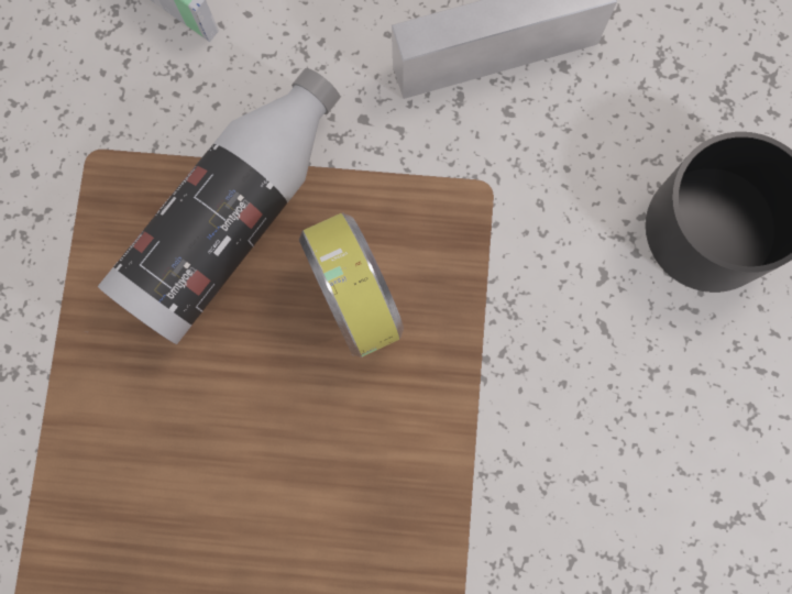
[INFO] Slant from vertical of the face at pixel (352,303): 65 degrees
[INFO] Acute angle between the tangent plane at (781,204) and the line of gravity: 0 degrees
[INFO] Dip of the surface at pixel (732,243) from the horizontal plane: 0 degrees
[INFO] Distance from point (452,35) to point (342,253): 162 millimeters
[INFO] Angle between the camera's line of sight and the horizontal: 79 degrees
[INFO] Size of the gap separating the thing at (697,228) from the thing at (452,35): 106 millimeters
